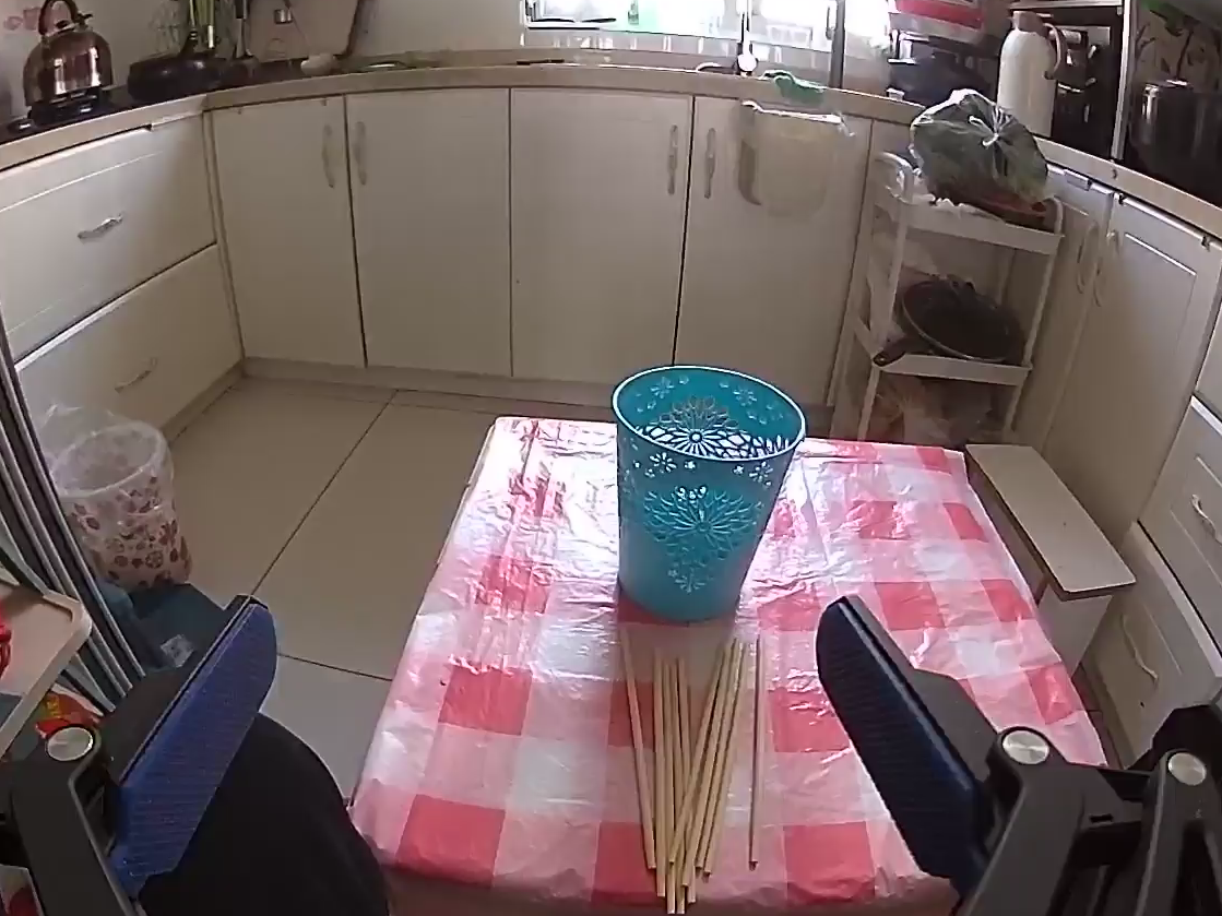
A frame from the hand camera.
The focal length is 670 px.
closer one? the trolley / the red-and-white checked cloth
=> The red-and-white checked cloth sits closer.
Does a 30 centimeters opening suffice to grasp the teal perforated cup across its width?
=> Yes
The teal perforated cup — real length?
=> Maybe 19.4 centimeters.
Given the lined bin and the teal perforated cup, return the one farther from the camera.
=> The lined bin is farther.
